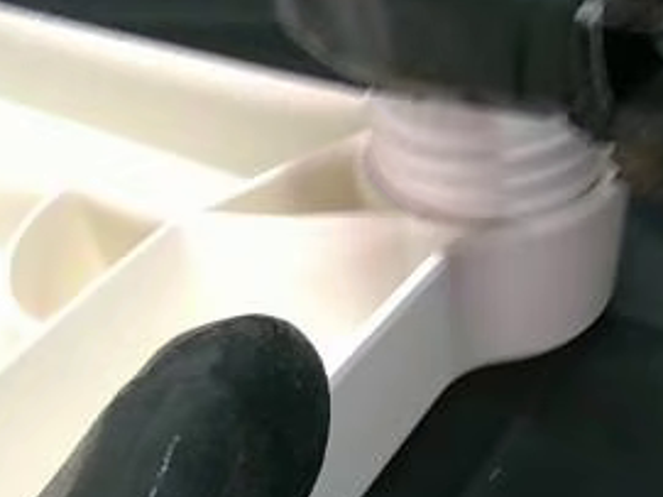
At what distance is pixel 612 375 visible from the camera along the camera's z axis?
0.189 metres

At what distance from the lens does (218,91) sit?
226 mm

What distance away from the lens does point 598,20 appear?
0.127 meters

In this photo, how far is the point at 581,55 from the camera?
0.432ft

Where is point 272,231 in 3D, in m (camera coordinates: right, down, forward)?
(-0.011, -0.003, 0.190)

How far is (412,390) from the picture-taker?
0.584 ft

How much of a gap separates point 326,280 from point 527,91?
6.2 cm

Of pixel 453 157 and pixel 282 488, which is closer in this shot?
pixel 282 488

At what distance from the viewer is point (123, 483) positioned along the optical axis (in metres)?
0.068

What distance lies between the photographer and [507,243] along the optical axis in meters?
0.176

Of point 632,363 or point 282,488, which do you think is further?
point 632,363

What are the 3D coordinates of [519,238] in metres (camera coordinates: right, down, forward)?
(0.034, -0.002, 0.176)

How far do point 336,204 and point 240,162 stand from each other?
0.117 feet

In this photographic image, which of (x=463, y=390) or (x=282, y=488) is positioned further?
(x=463, y=390)

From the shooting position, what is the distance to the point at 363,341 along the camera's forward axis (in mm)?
159

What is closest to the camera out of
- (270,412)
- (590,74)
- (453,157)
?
(270,412)

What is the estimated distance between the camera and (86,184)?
22.1 centimetres

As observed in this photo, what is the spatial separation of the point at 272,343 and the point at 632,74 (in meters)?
0.069

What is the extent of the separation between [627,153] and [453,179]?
4.6cm

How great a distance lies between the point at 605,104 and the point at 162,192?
115 millimetres

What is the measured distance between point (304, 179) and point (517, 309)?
0.049 metres

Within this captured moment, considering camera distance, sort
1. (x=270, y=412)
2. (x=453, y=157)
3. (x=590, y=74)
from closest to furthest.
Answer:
(x=270, y=412)
(x=590, y=74)
(x=453, y=157)

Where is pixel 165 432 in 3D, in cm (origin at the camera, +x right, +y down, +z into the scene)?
(-1.2, 1.3, 7.3)
